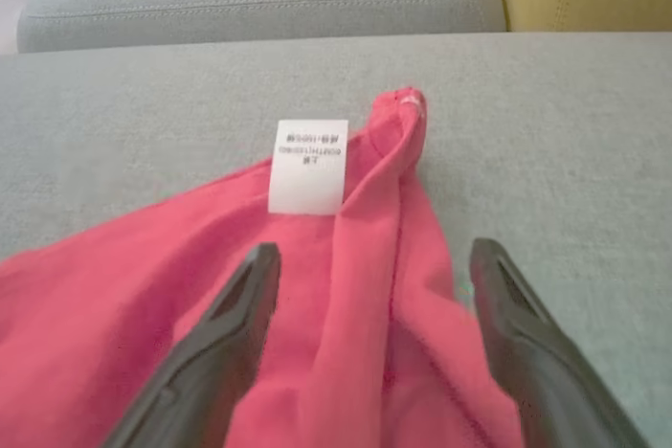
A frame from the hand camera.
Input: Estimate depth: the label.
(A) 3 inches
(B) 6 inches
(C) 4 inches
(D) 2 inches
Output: B
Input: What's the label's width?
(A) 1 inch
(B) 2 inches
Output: A
